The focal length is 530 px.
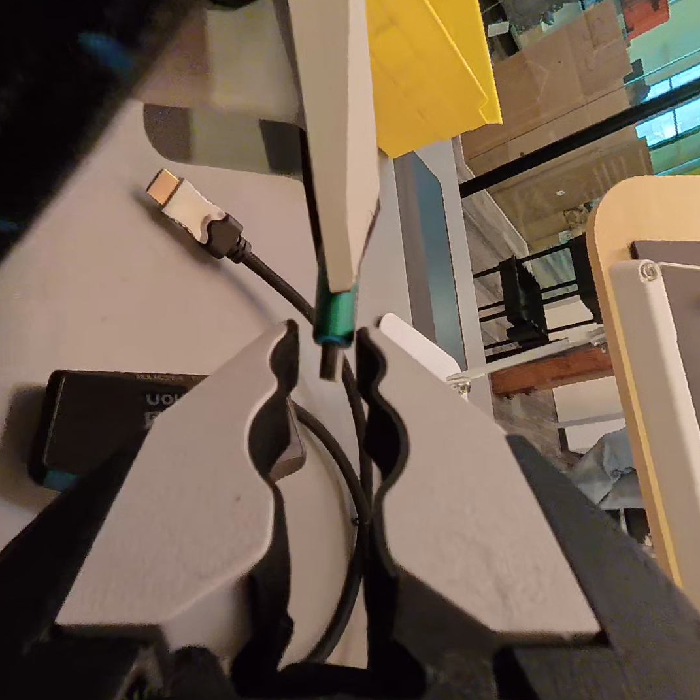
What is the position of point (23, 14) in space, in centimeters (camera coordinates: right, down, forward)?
(-7.4, -7.5, 12.0)

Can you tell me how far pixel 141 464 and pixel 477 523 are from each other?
0.177 feet

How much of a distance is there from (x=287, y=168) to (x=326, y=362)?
0.199 feet

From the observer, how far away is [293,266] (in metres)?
0.333

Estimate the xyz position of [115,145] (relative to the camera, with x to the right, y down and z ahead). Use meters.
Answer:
(-0.107, -0.091, 0.239)

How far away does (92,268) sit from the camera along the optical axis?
211mm

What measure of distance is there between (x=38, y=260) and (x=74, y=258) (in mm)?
15

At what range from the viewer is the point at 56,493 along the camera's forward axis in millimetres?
174

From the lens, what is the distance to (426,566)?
0.228 ft

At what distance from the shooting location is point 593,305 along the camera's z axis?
1969mm

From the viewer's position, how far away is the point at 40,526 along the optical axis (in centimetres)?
7.2

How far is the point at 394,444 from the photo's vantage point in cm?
9.7

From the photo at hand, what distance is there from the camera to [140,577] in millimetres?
66

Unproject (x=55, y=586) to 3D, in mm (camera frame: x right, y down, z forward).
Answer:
(-38, 31, 64)

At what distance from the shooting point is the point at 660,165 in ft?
14.761
